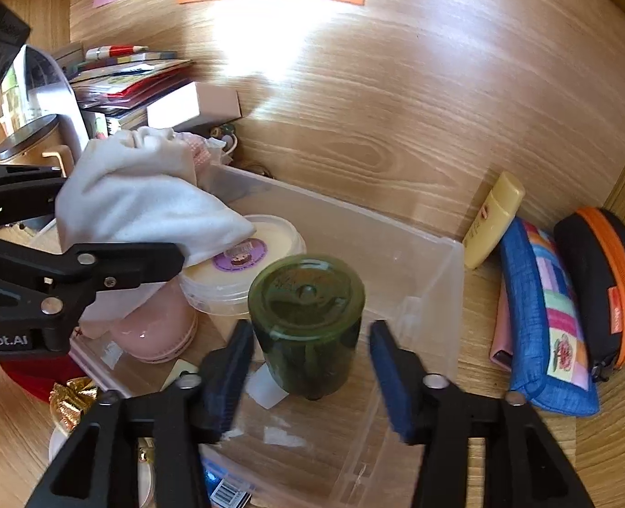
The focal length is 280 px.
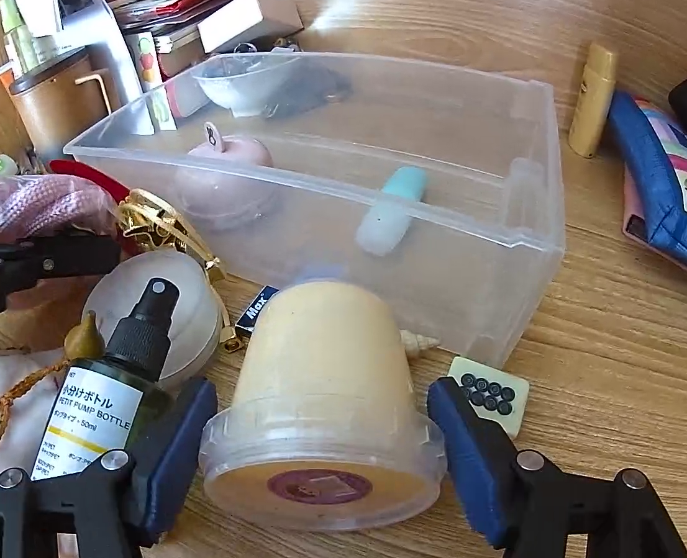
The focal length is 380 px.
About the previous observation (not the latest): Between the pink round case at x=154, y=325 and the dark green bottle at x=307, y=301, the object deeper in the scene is the pink round case.
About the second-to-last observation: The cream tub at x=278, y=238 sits 0.15 m from the camera.
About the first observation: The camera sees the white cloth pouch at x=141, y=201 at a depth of 0.10 m.
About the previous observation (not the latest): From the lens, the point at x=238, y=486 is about 0.11 m away.
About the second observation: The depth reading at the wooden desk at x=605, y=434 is 0.13 m.
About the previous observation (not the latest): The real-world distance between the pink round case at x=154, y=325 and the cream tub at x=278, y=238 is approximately 0.09 m.
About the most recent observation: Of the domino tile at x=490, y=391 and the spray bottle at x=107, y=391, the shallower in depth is the spray bottle.
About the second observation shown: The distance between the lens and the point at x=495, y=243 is 0.10 m.
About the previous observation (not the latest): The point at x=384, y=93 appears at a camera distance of 0.23 m.
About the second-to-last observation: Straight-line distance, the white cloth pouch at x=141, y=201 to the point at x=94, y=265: 0.04 m.
